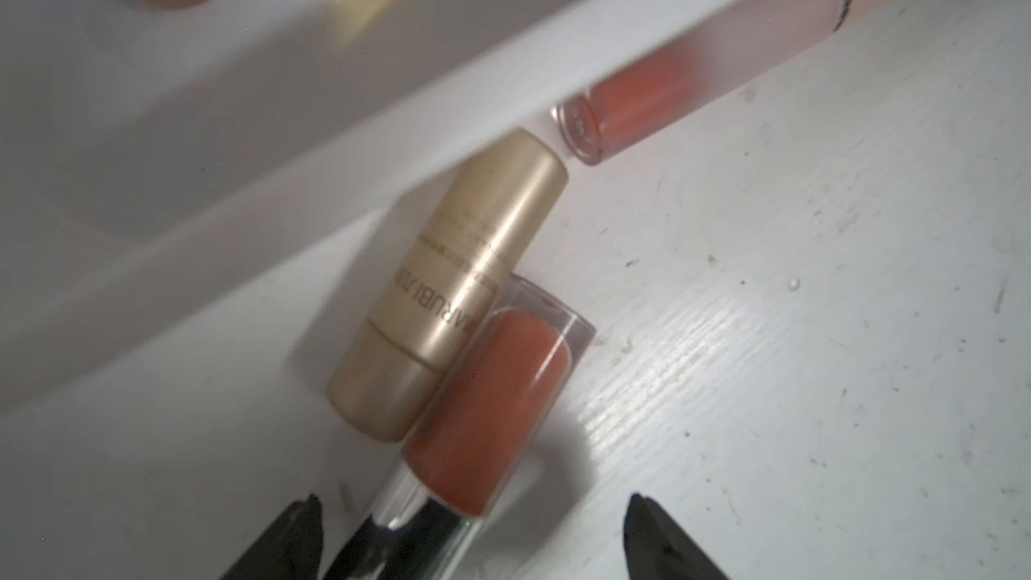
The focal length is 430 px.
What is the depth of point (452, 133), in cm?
10.0
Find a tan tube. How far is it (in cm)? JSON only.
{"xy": [504, 192], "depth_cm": 8.8}
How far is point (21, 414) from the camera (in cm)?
9.2
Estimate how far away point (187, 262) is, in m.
0.094
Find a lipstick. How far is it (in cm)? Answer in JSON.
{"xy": [385, 579], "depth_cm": 8.6}
